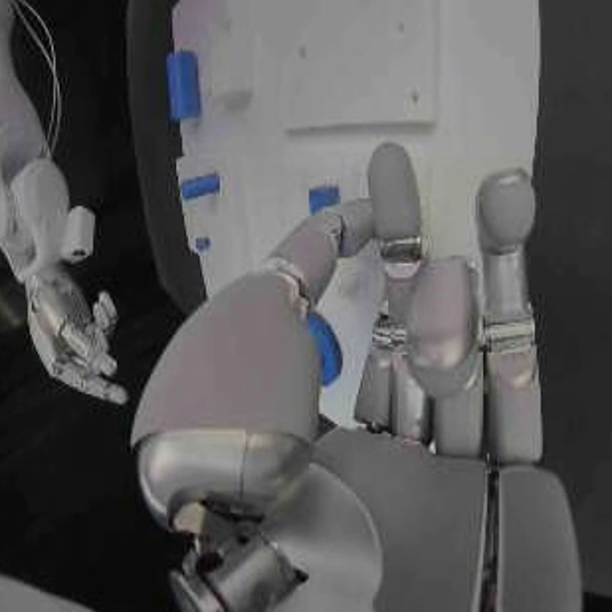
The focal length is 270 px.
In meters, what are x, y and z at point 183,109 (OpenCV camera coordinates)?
(-0.137, -0.163, 0.243)

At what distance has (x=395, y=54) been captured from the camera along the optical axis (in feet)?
0.348

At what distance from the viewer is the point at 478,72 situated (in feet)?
0.288

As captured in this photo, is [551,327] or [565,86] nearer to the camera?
[565,86]

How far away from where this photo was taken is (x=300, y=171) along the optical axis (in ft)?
0.605

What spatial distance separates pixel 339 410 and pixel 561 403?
0.188 m

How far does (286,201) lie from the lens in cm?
20.4

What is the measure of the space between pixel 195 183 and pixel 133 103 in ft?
1.497

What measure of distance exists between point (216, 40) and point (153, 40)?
0.954 feet

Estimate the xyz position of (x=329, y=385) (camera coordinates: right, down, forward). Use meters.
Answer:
(0.020, 0.055, 0.230)

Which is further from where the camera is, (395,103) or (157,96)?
(157,96)

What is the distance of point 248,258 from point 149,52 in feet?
1.293

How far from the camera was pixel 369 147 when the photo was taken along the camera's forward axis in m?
0.143

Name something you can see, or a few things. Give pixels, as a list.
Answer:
- small blue peg (323, 349)

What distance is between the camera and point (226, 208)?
0.848ft

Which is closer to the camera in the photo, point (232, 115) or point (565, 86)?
point (565, 86)

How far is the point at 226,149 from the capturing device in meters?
0.244

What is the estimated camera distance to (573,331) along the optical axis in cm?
9.4
